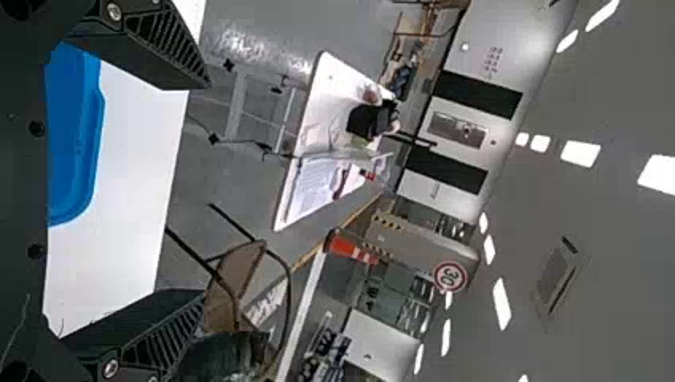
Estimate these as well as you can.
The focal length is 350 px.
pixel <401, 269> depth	9.29 m
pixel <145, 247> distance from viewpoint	0.54 m
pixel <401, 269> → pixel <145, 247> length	9.22 m
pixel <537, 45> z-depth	8.48 m
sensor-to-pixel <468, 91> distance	9.20 m
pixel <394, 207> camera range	10.11 m
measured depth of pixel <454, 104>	9.38 m
